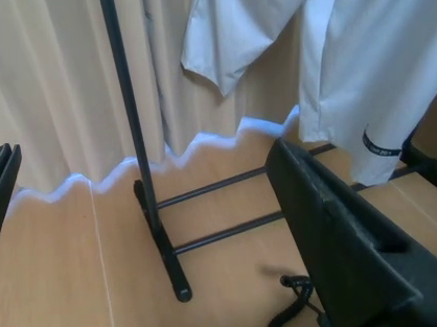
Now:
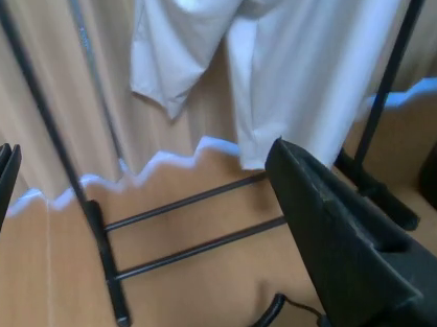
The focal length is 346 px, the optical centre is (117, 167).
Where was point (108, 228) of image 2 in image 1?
[157, 206]
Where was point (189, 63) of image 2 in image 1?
[256, 34]
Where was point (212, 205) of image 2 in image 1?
[260, 182]
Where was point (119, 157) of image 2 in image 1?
[165, 137]
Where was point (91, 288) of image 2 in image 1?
[146, 265]
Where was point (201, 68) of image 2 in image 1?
[269, 39]
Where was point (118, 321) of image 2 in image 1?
[179, 293]
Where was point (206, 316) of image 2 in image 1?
[267, 287]
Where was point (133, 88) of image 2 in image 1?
[186, 66]
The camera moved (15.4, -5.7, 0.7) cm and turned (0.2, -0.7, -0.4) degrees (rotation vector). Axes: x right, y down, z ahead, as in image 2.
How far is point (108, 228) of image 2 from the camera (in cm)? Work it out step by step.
Same point in image 1: (157, 206)
Lens distortion: small
Corrected for the turn = (157, 206) rotated by (-0.2, 0.7, 0.4) degrees = (161, 208)
Disparity in x = 161 - 108 = 53 px
Pixels from centre = 161 - 117 = 44 px
Depth = (focal length * move right - pixels from centre * move ahead) / disparity = (346 * 15.4 - 44 * 0.7) / 53 = (5328.4 - 30.8) / 53 = 5297.6 / 53 = 100.0 cm
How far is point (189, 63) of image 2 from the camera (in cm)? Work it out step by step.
Same point in image 1: (256, 34)
Lens distortion: small
Corrected for the turn = (256, 34) rotated by (-0.2, 0.7, 0.4) degrees = (262, 36)
Disparity in x = 262 - 189 = 73 px
Pixels from centre = 262 - 117 = 145 px
Depth = (focal length * move right - pixels from centre * move ahead) / disparity = (346 * 15.4 - 145 * 0.7) / 73 = (5328.4 - 101.5) / 73 = 5226.9 / 73 = 71.6 cm
